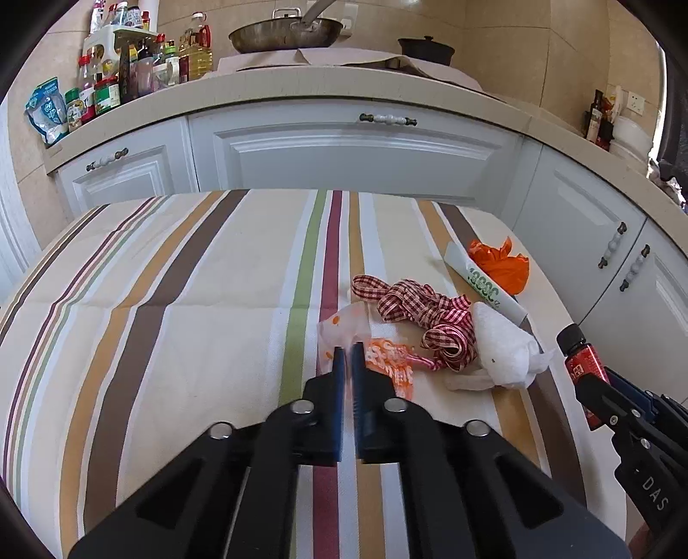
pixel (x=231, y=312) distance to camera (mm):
172
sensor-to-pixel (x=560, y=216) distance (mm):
473
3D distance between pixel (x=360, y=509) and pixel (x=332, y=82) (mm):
543
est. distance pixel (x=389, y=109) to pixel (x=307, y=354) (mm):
491
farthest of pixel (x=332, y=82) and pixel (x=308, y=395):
pixel (x=332, y=82)
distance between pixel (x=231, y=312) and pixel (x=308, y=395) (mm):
109
